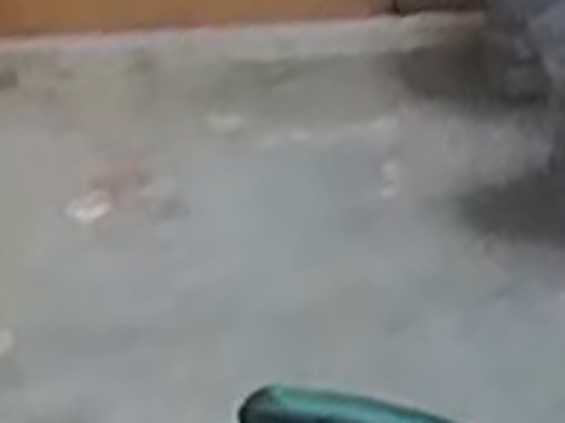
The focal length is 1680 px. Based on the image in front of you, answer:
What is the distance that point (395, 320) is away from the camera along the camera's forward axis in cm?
42.0

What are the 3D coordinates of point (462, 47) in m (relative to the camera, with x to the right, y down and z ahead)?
(0.057, -0.052, 0.532)

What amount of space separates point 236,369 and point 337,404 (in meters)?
0.049

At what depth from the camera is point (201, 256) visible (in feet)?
1.436

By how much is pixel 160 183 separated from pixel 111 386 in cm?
8.6

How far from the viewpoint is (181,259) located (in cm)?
43.7

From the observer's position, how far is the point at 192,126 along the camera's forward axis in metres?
0.495

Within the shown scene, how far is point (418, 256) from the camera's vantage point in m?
0.438

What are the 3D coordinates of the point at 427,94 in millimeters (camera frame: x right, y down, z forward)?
(44, -36, 513)

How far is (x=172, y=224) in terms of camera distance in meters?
0.452

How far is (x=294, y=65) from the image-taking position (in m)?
0.525

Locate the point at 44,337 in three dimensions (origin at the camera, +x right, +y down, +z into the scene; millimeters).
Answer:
(-56, 30, 414)

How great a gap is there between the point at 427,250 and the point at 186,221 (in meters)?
0.065

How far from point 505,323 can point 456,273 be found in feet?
0.069

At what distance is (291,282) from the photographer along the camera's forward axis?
431 millimetres

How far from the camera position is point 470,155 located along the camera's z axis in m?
0.485

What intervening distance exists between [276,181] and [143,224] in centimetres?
4.2

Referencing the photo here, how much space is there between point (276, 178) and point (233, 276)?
0.052 m
